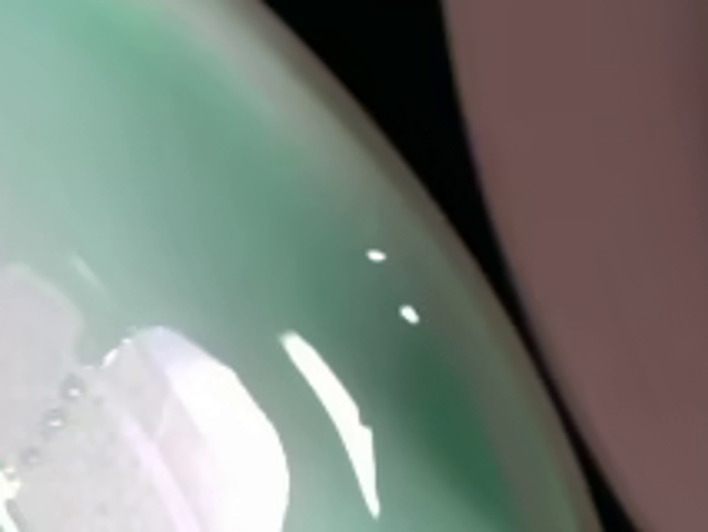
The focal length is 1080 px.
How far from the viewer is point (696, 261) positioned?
0.08 m

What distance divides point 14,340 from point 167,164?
24 mm

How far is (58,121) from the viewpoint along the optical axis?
0.09 m

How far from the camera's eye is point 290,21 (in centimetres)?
8.6

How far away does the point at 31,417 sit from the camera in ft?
0.35

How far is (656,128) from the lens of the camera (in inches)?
3.08

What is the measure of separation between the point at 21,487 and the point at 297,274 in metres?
0.04

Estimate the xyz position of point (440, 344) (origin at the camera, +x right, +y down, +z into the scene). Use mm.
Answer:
(7, 6, 87)

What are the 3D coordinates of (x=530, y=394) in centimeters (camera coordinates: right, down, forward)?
(1.4, 1.0, 8.6)

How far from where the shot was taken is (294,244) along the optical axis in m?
0.09

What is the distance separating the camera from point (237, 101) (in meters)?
0.09

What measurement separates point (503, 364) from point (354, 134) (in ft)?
0.07

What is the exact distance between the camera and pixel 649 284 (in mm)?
81

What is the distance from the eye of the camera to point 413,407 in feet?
0.30

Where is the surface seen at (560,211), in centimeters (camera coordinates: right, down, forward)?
(1.6, -0.4, 8.0)

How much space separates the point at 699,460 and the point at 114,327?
2.03 inches

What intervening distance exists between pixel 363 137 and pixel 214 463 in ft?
0.11
